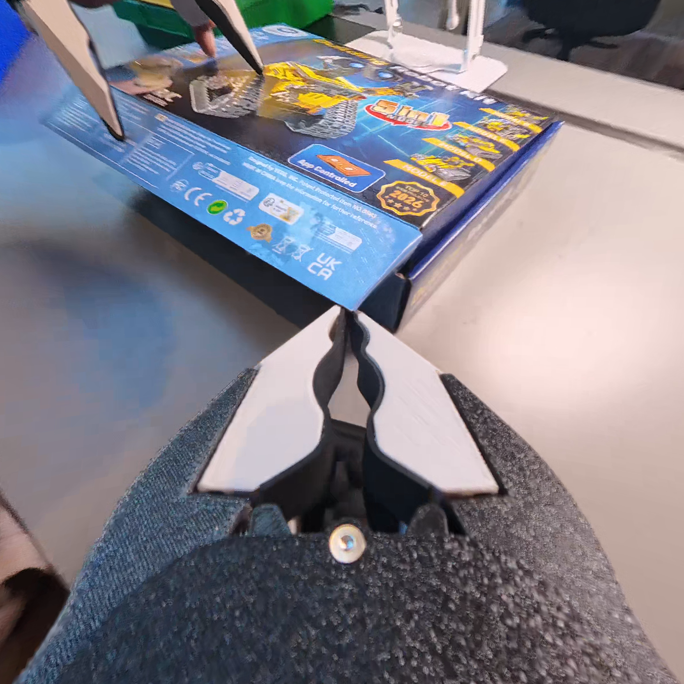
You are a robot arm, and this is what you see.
Camera-to-black office chair seen at x=592, y=3 range?
Options: 250 centimetres | 134 centimetres
134 centimetres

What's the distance from my viewpoint to the white stand seen at x=434, y=59?
Options: 62 centimetres | 43 centimetres | 21 centimetres | 30 centimetres
43 centimetres

How far from the white stand seen at x=434, y=59 is the black office chair seen at x=592, y=3?
Options: 108 centimetres | 172 centimetres | 68 centimetres
172 centimetres

